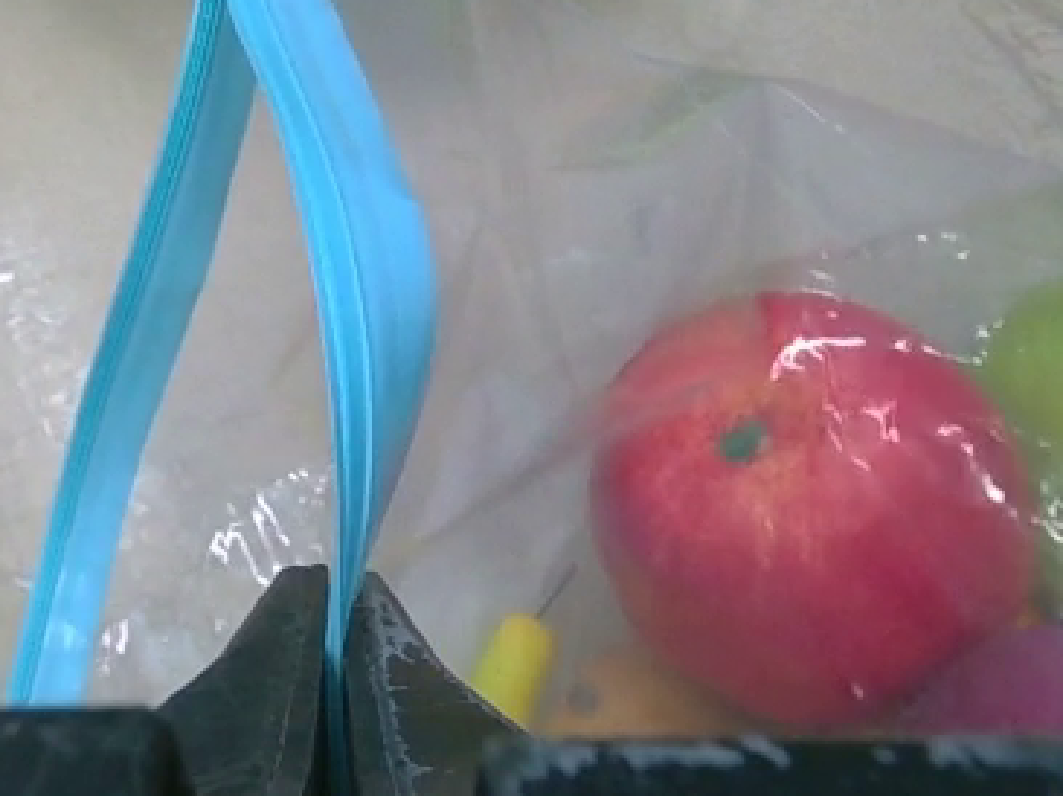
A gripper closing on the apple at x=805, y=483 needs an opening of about 7.2cm.
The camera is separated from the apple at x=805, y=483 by 20.4cm.
